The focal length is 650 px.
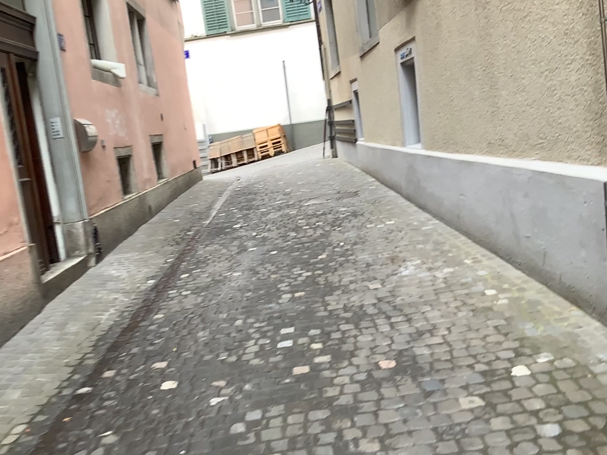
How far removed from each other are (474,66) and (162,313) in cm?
296

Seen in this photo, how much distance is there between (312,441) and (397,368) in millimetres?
723

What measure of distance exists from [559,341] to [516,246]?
157cm

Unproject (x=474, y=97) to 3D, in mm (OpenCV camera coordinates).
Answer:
(1314, -1005, 4984)

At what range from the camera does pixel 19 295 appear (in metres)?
4.36

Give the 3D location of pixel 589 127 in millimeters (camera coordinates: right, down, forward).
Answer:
(1513, -529, 3435)

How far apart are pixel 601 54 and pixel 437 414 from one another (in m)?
1.91

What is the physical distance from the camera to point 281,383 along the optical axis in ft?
11.0

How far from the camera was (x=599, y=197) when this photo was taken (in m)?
3.42

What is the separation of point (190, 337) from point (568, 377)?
2296mm

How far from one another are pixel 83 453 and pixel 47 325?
2.00 metres

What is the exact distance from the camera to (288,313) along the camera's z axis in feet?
14.3

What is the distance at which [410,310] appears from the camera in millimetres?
4067

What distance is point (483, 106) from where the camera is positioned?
4870mm

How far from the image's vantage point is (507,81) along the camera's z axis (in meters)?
4.40

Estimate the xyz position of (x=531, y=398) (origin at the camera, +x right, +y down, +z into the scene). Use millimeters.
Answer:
(974, 730, 2810)

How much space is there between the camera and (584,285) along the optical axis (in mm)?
3713

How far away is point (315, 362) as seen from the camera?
11.6 feet
